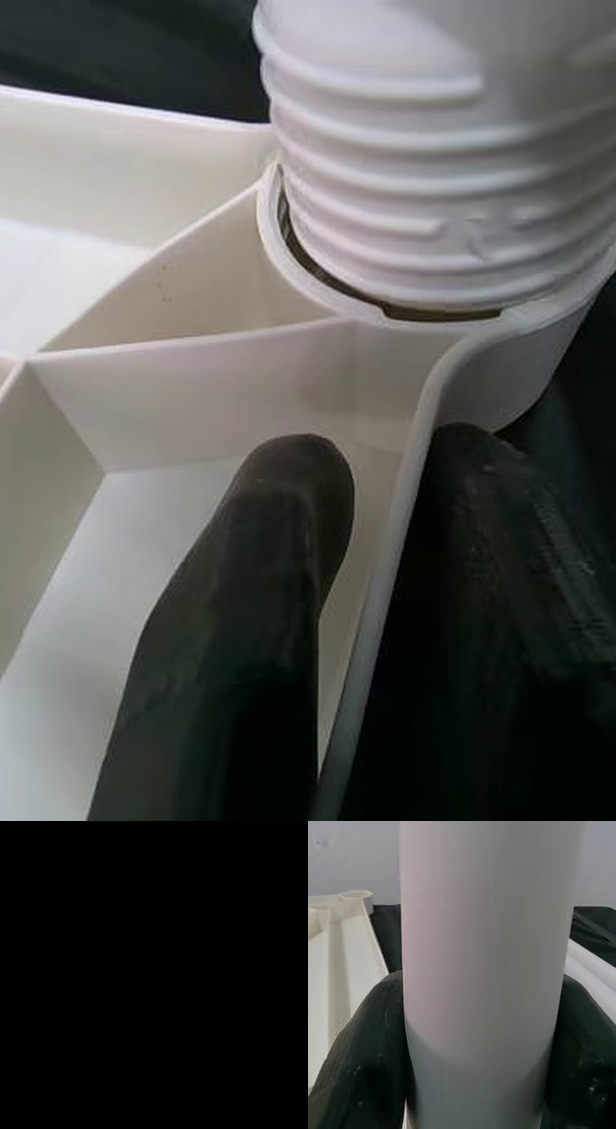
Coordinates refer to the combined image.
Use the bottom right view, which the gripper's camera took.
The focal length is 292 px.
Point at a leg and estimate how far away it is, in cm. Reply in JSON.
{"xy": [489, 890], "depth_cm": 5.3}
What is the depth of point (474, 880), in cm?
5.2
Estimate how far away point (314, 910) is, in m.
0.438
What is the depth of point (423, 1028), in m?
0.061
